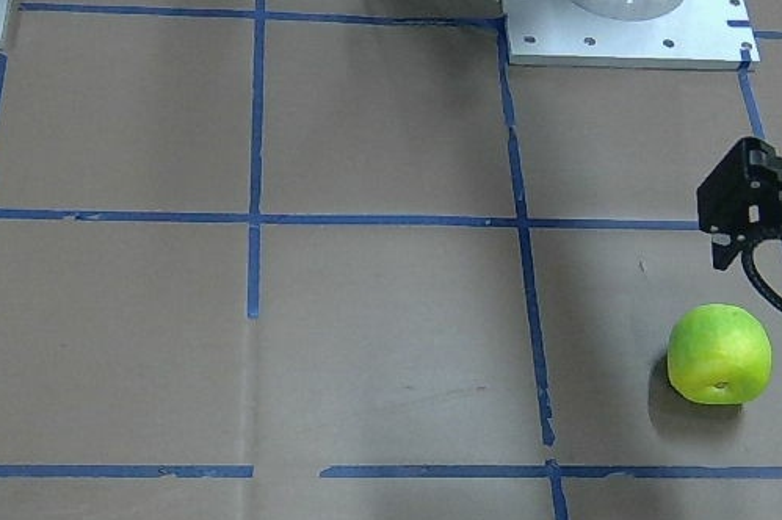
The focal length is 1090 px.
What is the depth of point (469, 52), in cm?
108.4
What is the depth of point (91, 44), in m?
1.058
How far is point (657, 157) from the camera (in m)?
1.029
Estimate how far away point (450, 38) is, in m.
1.088
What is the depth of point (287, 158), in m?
1.001
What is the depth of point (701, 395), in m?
0.883
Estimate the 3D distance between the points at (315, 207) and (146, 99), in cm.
20.0
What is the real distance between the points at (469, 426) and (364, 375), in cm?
9.6
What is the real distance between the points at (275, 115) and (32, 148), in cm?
22.5
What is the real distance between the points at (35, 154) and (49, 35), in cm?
14.3
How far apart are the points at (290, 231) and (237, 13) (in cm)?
26.6
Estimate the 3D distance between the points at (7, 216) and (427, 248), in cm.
36.9
